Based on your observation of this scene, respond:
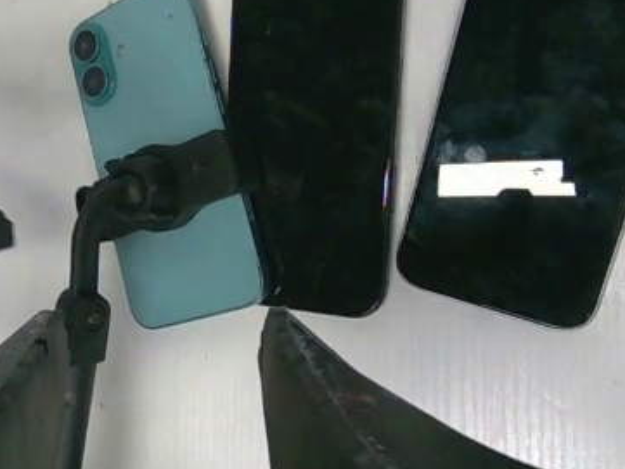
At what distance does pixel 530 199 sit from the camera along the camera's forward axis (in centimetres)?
28.3

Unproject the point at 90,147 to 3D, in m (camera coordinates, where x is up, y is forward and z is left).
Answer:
(0.042, 0.348, 0.107)

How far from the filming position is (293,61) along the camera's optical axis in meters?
0.308

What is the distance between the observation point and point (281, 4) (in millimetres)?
308

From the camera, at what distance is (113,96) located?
0.326 metres

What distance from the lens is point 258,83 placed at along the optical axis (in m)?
0.314

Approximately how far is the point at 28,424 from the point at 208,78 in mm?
232

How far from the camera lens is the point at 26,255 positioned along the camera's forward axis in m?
0.364

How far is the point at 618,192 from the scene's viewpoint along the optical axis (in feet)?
0.901

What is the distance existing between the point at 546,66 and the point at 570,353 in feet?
0.335

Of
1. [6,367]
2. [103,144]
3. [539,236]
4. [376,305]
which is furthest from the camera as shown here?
[103,144]

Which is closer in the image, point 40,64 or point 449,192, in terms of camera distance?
point 449,192

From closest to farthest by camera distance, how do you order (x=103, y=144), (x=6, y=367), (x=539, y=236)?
(x=6, y=367)
(x=539, y=236)
(x=103, y=144)

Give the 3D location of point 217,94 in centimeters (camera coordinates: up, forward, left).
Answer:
(5.9, 31.3, 4.1)

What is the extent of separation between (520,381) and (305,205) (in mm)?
104

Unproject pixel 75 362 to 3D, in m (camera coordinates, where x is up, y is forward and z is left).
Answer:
(-0.051, 0.284, 0.094)

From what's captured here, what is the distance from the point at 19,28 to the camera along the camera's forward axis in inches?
14.07

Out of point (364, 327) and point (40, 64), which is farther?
point (40, 64)

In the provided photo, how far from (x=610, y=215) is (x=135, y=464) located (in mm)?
231

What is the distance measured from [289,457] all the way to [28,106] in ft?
0.982

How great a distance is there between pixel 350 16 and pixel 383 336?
0.127 meters

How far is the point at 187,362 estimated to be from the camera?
339mm

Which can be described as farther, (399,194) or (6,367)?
(399,194)
